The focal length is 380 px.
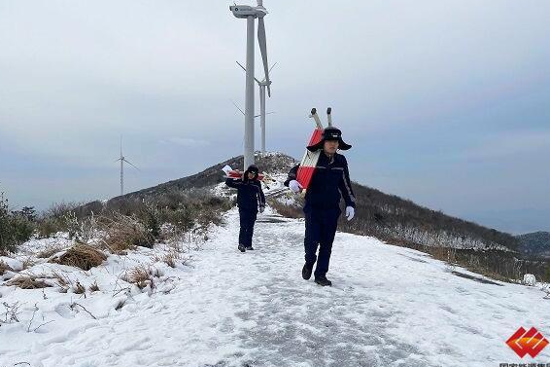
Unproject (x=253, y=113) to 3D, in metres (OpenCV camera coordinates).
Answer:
(-1.01, -3.25, 17.89)

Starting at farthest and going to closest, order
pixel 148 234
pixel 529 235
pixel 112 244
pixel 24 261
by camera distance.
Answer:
pixel 529 235 → pixel 148 234 → pixel 112 244 → pixel 24 261

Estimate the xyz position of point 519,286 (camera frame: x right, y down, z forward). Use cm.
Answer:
(417, 176, 645)

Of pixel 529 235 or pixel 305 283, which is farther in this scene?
pixel 529 235

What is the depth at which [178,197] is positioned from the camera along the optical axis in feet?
63.6

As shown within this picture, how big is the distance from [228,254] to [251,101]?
11.1 meters

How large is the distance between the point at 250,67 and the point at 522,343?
16.6 meters

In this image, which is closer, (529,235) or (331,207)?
(331,207)

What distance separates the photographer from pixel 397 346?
3.39m

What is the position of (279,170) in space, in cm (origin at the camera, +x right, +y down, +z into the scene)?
(50, -143, 4352)

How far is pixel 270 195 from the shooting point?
90.6 feet

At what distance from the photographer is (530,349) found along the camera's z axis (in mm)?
3396

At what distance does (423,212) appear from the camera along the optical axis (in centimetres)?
3820

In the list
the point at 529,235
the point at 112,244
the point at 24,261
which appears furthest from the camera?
the point at 529,235

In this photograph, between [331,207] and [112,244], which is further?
[112,244]

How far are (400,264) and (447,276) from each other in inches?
40.5

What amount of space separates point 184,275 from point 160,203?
37.9 feet

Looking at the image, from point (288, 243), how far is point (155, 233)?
3292mm

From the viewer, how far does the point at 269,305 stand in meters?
4.48

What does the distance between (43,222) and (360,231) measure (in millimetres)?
10897

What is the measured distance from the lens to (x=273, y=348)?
3.29 m

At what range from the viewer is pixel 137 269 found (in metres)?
5.27

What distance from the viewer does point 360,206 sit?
101 ft
